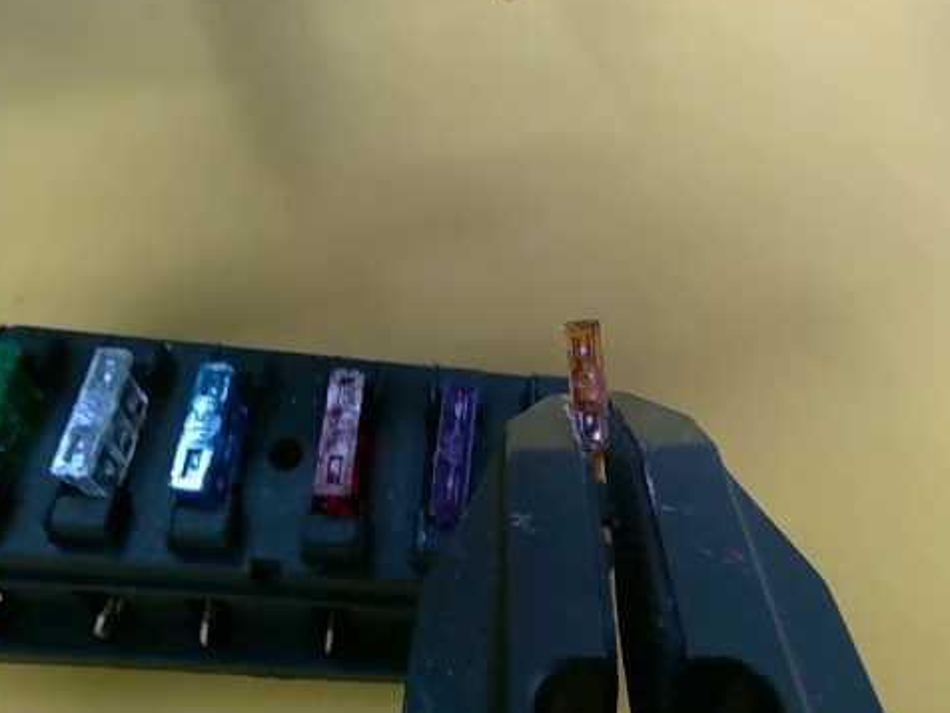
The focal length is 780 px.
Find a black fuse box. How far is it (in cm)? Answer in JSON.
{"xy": [260, 586], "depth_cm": 10.2}
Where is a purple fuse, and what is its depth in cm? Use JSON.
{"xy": [460, 406], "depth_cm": 11.4}
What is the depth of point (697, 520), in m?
0.069
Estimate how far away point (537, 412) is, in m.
0.093
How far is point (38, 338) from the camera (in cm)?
11.2
